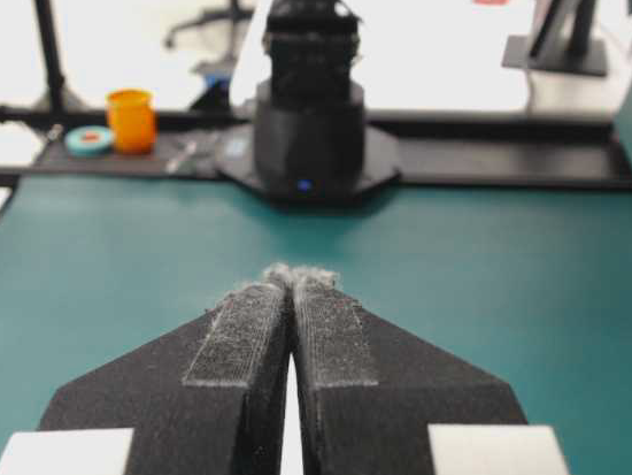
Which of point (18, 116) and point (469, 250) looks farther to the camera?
point (18, 116)

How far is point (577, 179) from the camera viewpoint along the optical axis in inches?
31.98

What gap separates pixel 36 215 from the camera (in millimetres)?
727

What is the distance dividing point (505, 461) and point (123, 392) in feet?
0.137

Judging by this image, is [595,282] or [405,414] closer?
[405,414]

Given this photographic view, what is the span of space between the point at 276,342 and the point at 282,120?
1.982ft

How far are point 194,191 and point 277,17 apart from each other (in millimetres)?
205

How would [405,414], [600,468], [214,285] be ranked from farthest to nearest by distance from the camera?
1. [214,285]
2. [600,468]
3. [405,414]

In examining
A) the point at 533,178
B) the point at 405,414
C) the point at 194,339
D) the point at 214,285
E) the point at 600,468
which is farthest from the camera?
the point at 533,178

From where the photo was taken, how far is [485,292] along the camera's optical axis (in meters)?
0.655

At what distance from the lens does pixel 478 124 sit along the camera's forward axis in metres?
0.901

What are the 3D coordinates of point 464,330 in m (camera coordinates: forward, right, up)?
(0.614, 0.122, -0.077)

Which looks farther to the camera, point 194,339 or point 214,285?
point 214,285

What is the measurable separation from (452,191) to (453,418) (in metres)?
0.748

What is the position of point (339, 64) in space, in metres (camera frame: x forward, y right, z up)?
(0.695, 0.022, 0.159)

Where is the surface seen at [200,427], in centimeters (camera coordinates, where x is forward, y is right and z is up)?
(7.7, -1.2, -2.0)

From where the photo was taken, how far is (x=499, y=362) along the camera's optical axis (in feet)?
1.912

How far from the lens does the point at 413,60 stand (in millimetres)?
1178

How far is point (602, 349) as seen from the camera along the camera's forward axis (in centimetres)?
60.1

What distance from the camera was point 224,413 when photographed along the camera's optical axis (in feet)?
0.263

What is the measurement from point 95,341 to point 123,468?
1.739ft

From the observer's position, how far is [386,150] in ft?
2.631

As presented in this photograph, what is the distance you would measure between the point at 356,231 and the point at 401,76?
17.91 inches
